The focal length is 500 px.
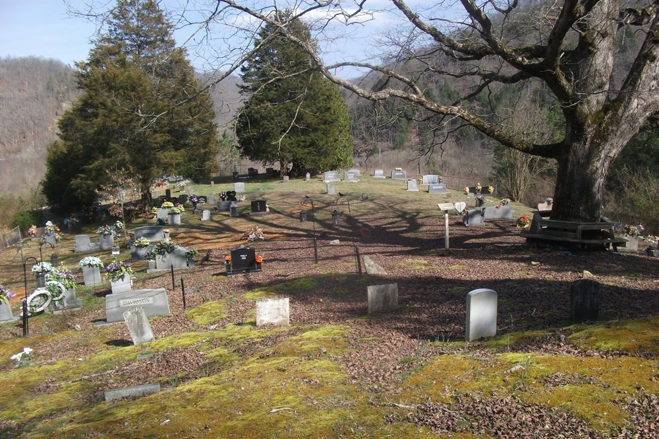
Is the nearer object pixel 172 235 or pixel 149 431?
pixel 149 431

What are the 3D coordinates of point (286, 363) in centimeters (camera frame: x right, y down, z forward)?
(-52, 178, 621)

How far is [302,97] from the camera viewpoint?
13719 millimetres

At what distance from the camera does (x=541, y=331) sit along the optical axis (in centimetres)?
643

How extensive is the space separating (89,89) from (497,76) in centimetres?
2525

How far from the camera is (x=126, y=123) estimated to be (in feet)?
97.7

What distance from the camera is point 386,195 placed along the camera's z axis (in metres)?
29.5

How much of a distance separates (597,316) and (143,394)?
603 centimetres

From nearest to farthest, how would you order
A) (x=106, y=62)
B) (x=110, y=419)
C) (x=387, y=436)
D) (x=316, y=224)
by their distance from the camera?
(x=387, y=436) < (x=110, y=419) < (x=316, y=224) < (x=106, y=62)

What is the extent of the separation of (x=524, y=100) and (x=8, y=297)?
101ft

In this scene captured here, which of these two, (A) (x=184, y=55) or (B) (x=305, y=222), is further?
(A) (x=184, y=55)

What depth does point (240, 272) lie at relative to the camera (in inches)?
582

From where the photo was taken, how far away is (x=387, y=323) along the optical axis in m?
8.15

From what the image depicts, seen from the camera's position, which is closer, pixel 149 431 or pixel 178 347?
pixel 149 431

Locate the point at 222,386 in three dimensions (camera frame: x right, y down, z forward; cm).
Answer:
(-118, 184, 554)

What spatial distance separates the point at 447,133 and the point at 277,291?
715cm

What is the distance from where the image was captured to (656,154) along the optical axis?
28.0 meters

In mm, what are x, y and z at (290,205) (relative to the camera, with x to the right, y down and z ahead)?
(-2206, -816, 28297)

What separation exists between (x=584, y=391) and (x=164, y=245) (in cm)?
1441

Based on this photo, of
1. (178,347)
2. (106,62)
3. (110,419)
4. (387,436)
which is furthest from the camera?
(106,62)

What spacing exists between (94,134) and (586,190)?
26815mm

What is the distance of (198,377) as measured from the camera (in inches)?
257

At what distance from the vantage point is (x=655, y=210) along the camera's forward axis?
76.8ft
